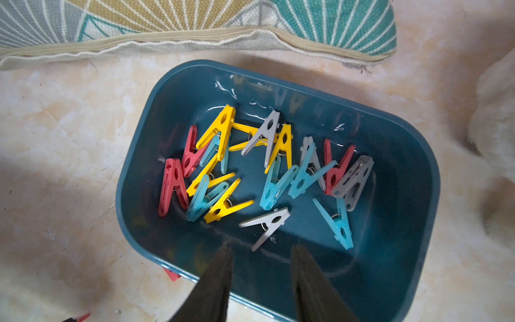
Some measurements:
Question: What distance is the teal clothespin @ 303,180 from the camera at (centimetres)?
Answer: approx. 18.7 cm

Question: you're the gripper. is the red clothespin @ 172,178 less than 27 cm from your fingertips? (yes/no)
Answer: yes

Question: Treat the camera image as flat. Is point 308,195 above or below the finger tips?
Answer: above

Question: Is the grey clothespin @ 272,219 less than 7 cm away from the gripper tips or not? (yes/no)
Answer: no

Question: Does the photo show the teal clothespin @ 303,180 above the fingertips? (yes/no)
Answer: yes

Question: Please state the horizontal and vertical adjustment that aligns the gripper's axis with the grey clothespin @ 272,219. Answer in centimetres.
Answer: right by 1.3 cm; down by 5.4 cm

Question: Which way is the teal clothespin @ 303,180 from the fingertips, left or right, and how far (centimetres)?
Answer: right by 4.4 cm

